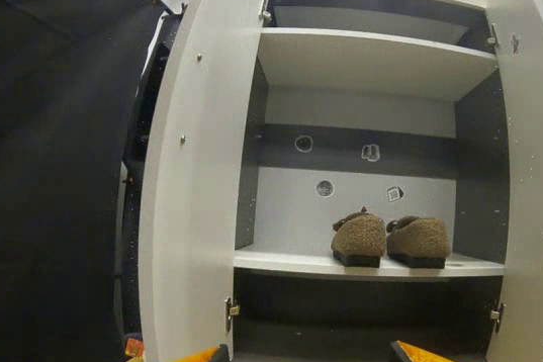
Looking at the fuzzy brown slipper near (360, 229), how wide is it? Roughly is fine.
7 cm
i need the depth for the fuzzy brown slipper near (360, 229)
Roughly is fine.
46 cm
